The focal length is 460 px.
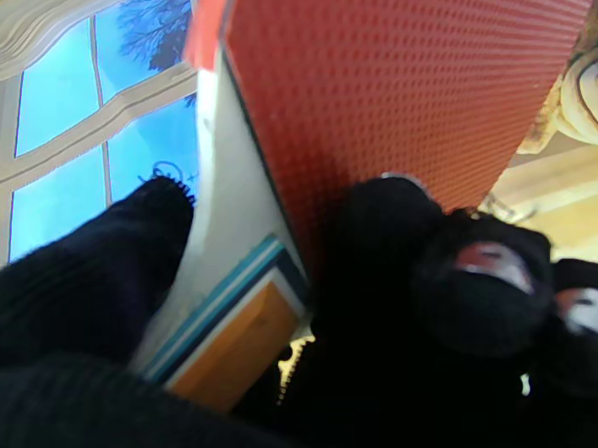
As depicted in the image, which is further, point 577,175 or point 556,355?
point 577,175

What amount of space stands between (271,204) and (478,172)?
0.096 m

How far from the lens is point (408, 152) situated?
111 mm

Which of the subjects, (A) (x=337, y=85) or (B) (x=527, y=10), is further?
(B) (x=527, y=10)

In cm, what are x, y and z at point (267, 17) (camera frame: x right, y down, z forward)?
(-0.5, -3.1, 6.8)

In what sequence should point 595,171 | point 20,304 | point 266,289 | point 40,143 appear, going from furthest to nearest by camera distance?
point 40,143 → point 595,171 → point 266,289 → point 20,304

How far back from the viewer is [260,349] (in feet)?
0.278

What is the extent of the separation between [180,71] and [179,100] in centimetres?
5.4

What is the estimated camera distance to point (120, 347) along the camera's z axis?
0.227ft

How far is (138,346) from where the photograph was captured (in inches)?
2.85

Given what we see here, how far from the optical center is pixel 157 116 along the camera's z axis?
694 millimetres

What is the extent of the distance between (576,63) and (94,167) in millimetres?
657

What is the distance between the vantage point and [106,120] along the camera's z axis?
741mm

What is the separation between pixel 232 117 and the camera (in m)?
0.069

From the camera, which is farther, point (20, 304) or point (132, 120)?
point (132, 120)

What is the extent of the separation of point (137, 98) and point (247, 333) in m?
0.725

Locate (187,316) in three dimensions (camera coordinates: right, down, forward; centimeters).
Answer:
(-1.8, 1.5, 7.4)

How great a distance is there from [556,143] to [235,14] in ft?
1.607

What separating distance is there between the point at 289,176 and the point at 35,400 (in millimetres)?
50

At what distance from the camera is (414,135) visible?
0.110 meters

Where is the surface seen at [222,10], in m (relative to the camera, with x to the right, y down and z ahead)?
(-0.010, -0.029, 0.063)

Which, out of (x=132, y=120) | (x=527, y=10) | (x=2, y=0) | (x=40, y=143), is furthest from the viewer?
(x=2, y=0)

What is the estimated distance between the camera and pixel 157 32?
0.760 meters
